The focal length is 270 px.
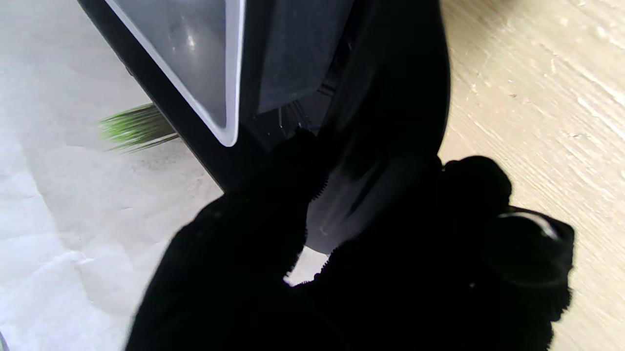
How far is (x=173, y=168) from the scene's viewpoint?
438 mm

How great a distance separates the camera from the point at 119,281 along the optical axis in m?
0.354

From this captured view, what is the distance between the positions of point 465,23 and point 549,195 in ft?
0.601

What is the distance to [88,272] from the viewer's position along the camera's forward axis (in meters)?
0.347

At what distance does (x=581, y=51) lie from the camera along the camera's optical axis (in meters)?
0.179

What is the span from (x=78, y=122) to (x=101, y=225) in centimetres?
18.4

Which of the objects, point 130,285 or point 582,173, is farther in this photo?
point 130,285

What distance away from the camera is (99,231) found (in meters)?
0.369

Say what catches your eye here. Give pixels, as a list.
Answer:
- large black ribbed baking tray (293, 72)

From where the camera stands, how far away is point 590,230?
24.8 centimetres

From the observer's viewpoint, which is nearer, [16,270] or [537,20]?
[537,20]

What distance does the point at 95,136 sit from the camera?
1.382 feet

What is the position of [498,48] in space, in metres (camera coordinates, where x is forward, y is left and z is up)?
(0.217, -0.146, 0.106)

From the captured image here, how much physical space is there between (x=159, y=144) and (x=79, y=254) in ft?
0.628

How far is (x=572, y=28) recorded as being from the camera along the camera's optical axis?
0.176m

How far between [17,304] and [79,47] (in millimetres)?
441

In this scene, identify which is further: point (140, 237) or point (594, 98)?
point (140, 237)

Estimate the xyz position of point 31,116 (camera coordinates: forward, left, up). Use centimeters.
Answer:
(40.9, 45.0, 9.6)
